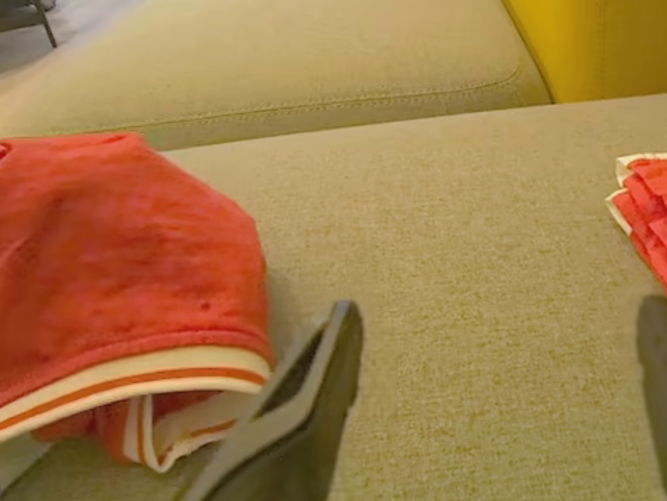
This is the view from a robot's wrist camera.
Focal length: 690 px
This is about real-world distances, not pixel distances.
distance between the spot at (199,63) and the spot at (91,163): 49 centimeters
range to the spot at (91,163): 27 centimeters
measured depth of the spot at (406,477): 23 centimeters
